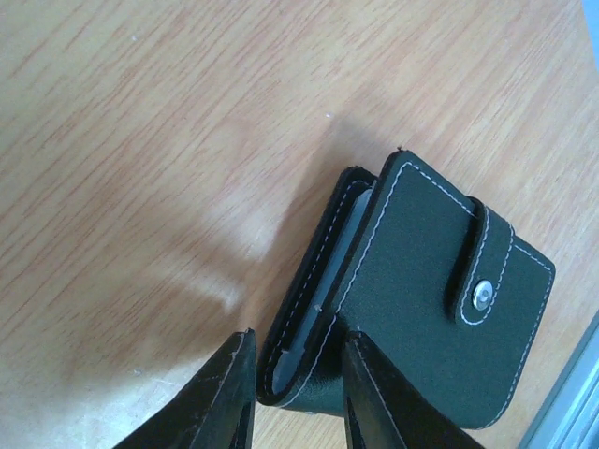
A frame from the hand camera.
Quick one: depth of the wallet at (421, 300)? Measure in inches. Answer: Roughly 4.3 inches.
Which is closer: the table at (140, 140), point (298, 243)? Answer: The table at (140, 140).
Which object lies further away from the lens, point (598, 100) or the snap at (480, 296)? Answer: Point (598, 100).
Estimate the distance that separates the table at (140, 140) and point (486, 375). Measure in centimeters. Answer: Roughly 13.9 centimeters.
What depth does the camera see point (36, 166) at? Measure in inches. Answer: Roughly 2.8 inches.
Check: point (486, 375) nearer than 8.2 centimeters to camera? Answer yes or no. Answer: No.
